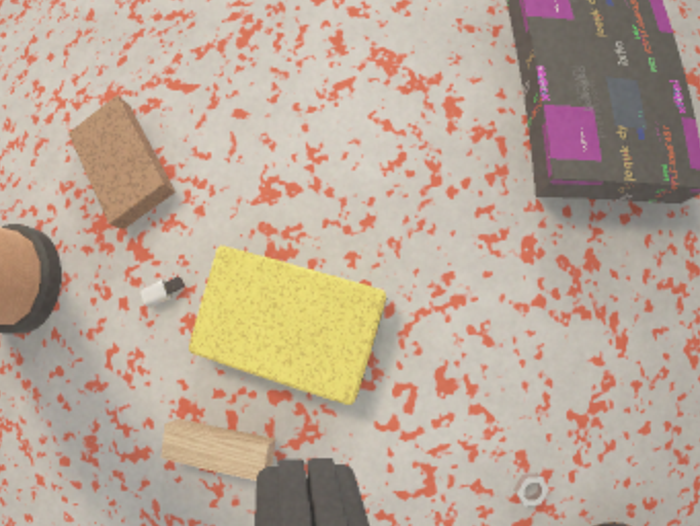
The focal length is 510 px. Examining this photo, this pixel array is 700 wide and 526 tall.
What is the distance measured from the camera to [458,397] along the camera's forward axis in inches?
12.51

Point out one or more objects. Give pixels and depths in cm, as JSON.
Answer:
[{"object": "nut", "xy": [536, 496], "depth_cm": 29.8}, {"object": "plug", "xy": [161, 290], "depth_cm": 33.2}, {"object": "sponge", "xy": [288, 323], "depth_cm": 30.6}, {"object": "block", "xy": [216, 448], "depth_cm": 30.3}, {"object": "box", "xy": [120, 163], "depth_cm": 33.7}]

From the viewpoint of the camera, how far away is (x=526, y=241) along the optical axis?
32.8cm

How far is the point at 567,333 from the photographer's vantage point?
317 millimetres

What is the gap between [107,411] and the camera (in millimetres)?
335

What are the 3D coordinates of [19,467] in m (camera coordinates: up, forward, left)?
(-0.168, 0.335, 0.272)

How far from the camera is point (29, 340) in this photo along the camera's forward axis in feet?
1.145

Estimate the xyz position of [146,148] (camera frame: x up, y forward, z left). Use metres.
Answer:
(0.084, 0.341, 0.144)

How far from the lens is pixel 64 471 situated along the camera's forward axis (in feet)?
1.088

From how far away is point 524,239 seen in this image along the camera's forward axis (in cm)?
32.8

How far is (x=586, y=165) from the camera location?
29.0cm
